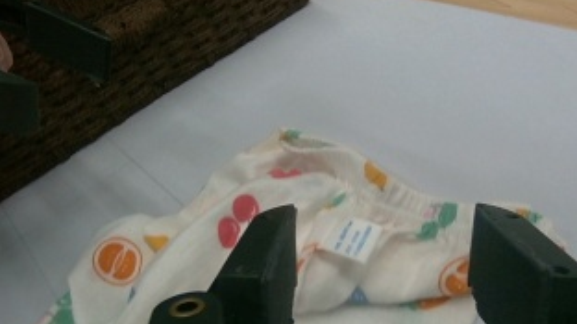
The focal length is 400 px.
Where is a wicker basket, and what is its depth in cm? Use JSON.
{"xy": [174, 30], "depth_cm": 34.4}
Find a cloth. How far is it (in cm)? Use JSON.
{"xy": [383, 310], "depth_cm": 20.1}
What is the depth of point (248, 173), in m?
0.255
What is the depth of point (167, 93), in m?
0.365
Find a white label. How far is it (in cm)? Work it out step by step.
Pixel: (352, 241)
Endpoints: (332, 230), (374, 245)
Size in pixels = √((374 − 332)² + (245 − 230)²) = 45 px
Physical size ≈ 2.2 cm
Depth = focal length × physical size / size in pixels = 400 × 2.2 / 45 = 19.6 cm
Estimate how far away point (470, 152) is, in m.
0.255
